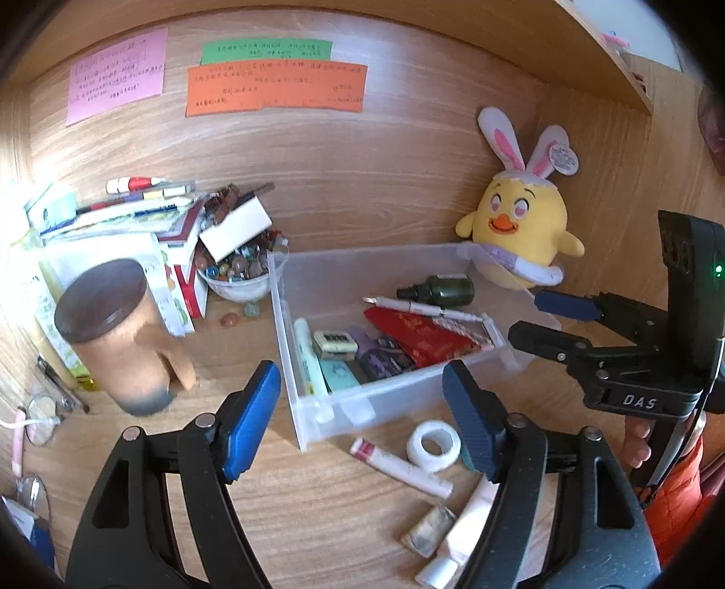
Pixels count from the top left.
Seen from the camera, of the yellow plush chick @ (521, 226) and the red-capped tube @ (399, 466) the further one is the yellow plush chick.
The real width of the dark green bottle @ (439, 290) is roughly 36 millimeters.
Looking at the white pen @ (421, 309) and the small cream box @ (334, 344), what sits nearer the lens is the small cream box.
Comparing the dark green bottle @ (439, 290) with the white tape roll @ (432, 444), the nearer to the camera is the white tape roll.
